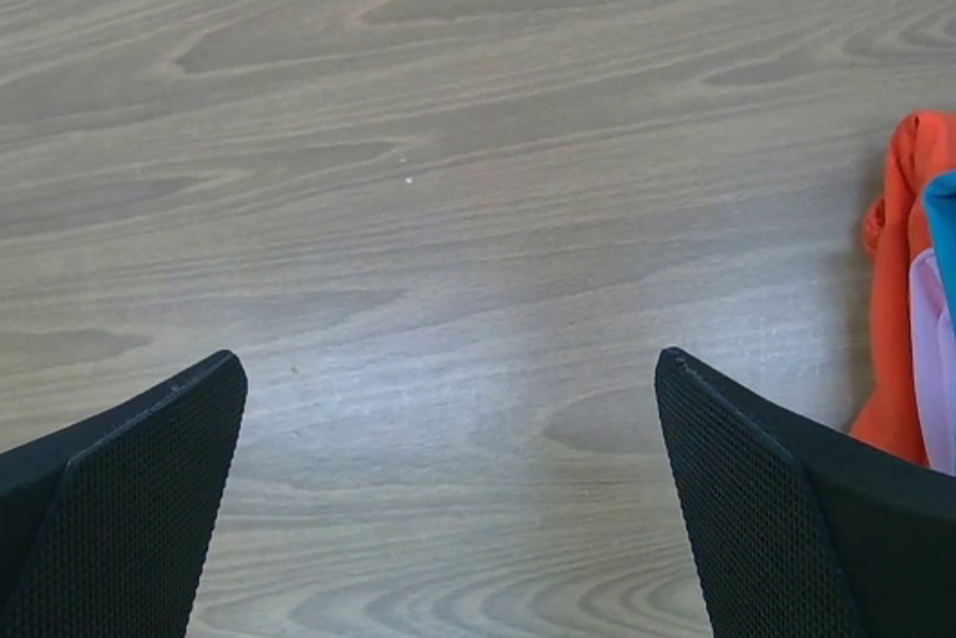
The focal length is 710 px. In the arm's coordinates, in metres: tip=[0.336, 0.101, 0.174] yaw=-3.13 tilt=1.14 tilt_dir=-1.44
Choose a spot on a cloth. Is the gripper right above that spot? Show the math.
Cloth: at (933, 144)
Going straight down, the gripper lands at: (554, 412)
Gap right in the image ≈ 0.143 m
Gap up in the image ≈ 0.085 m
Image right, in the arm's axes = (cos(yaw), sin(yaw)) = (cos(-3.13), sin(-3.13)) = (-1.000, -0.012)
Image up, in the arm's axes = (-sin(yaw), cos(yaw)) = (0.012, -1.000)
Move = gap right × image right + gap up × image up = 0.143 × (-1.000, -0.012) + 0.085 × (0.012, -1.000) = (-0.142, -0.087) m
Goal = tip + move = (0.336, 0.101) + (-0.142, -0.087) = (0.194, 0.014) m
Length of the move = √((-0.142)² + (-0.087)²) = 0.167 m
Lined up (within 0.02 m)? 0.167 ≥ 0.02, so no
